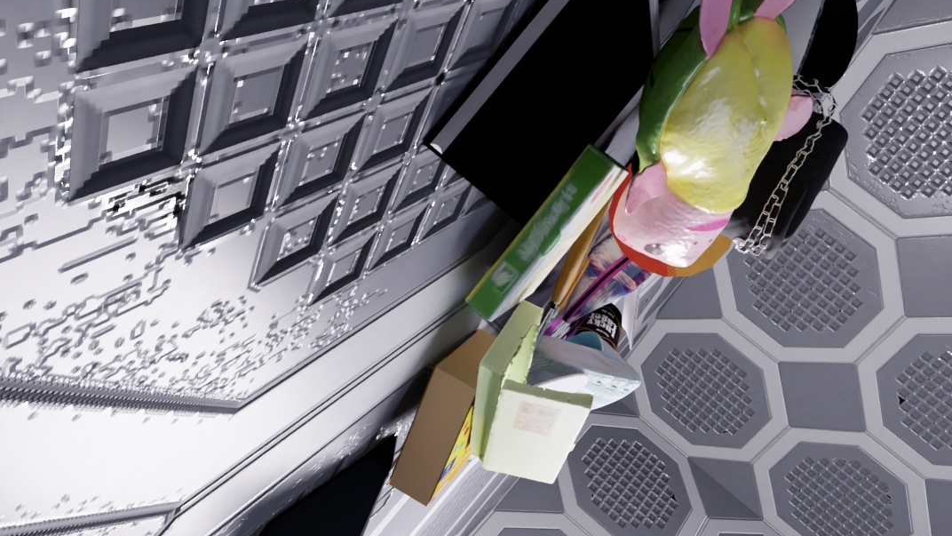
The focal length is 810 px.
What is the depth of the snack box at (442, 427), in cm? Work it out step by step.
Edge pixels: (485, 330), (415, 500)
Physical span: about 15.9 cm
Span in pixels = sqrt((485 - 415)^2 + (500 - 330)^2) = 184 px
Distance from the camera = focal length * physical span / span in pixels = 810 * 15.9 / 184 = 70.0 cm
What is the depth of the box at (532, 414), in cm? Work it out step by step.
Edge pixels: (530, 302), (530, 480)
Physical span: about 14.4 cm
Span in pixels = 480 - 302 = 178 px
Distance from the camera = focal length * physical span / span in pixels = 810 * 14.4 / 178 = 65.5 cm
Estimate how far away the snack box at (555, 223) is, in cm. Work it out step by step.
Edge pixels: (610, 158), (483, 318)
Physical span: about 15.1 cm
Span in pixels = sqrt((610 - 483)^2 + (318 - 158)^2) = 204 px
Distance from the camera = focal length * physical span / span in pixels = 810 * 15.1 / 204 = 60.0 cm
